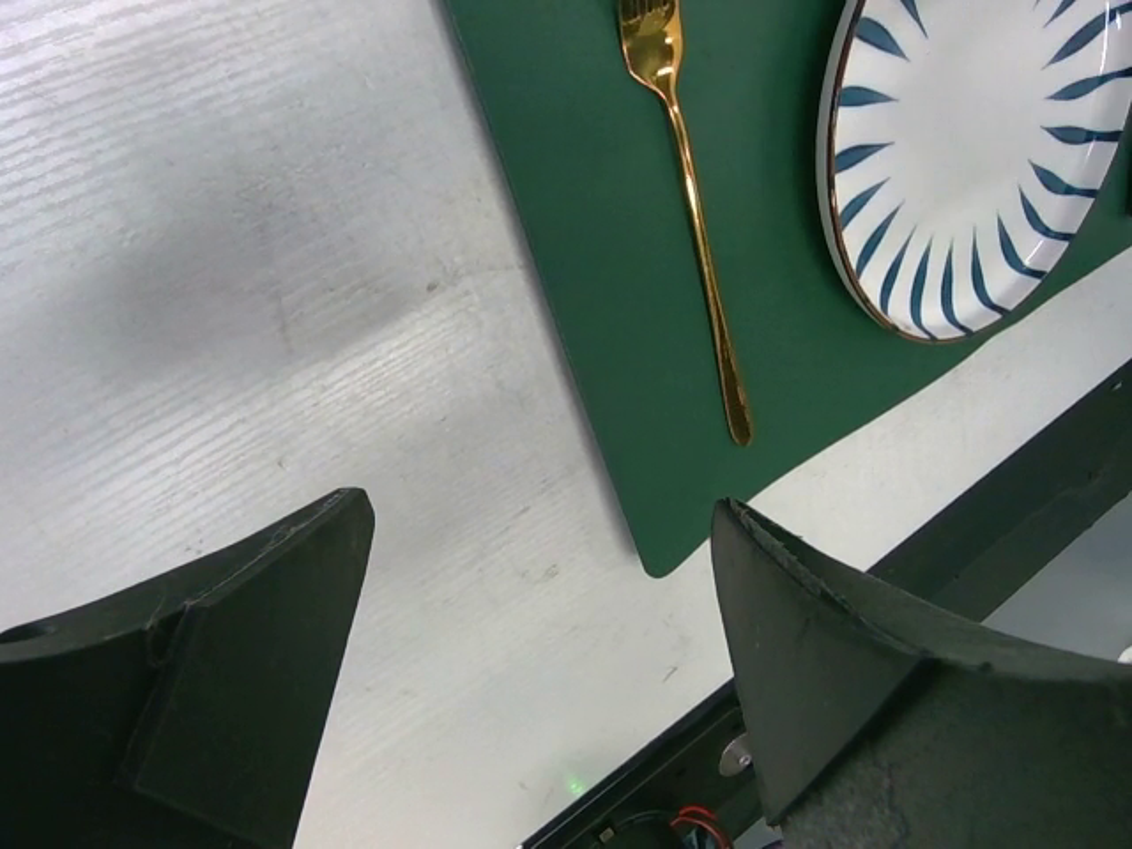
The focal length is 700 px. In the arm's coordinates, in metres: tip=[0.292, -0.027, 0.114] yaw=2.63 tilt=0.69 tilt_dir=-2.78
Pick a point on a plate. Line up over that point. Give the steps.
Plate: pixel (973, 122)
Going straight down, the gripper lands at: (410, 385)
Error right in the picture: about 0.258 m
Error up in the picture: about 0.088 m
Picture right, in the arm's axes = (cos(yaw), sin(yaw)) = (cos(2.63), sin(2.63)) = (-0.872, 0.490)
Picture up, in the arm's axes = (-sin(yaw), cos(yaw)) = (-0.490, -0.872)
Move = error right * picture right + error up * picture up = 0.258 * (-0.872, 0.490) + 0.088 * (-0.490, -0.872) = (-0.268, 0.050) m
Goal = tip + move = (0.292, -0.027) + (-0.268, 0.050) = (0.024, 0.023) m
Distance to move = sqrt((-0.268)^2 + 0.050^2) = 0.273 m
Lined up already (within 0.02 m)? 0.273 >= 0.02, so no
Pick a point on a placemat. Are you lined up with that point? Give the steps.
Placemat: pixel (584, 142)
Going straight down, the gripper lands at: (410, 385)
Error right in the picture: about 0.063 m
Error up in the picture: about 0.076 m
Picture right, in the arm's axes = (cos(yaw), sin(yaw)) = (cos(2.63), sin(2.63)) = (-0.872, 0.490)
Picture up, in the arm's axes = (-sin(yaw), cos(yaw)) = (-0.490, -0.872)
Move = error right * picture right + error up * picture up = 0.063 * (-0.872, 0.490) + 0.076 * (-0.490, -0.872) = (-0.092, -0.035) m
Goal = tip + move = (0.292, -0.027) + (-0.092, -0.035) = (0.200, -0.062) m
Distance to move = sqrt((-0.092)^2 + (-0.035)^2) = 0.098 m
Lined up (within 0.02 m)? 0.098 >= 0.02, so no
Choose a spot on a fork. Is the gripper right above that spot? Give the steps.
Fork: pixel (650, 27)
Going straight down, the gripper lands at: (410, 385)
Error right in the picture: about 0.086 m
Error up in the picture: about 0.111 m
Picture right, in the arm's axes = (cos(yaw), sin(yaw)) = (cos(2.63), sin(2.63)) = (-0.872, 0.490)
Picture up, in the arm's axes = (-sin(yaw), cos(yaw)) = (-0.490, -0.872)
Move = error right * picture right + error up * picture up = 0.086 * (-0.872, 0.490) + 0.111 * (-0.490, -0.872) = (-0.129, -0.055) m
Goal = tip + move = (0.292, -0.027) + (-0.129, -0.055) = (0.163, -0.082) m
Distance to move = sqrt((-0.129)^2 + (-0.055)^2) = 0.140 m
Lined up (within 0.02 m)? 0.140 >= 0.02, so no
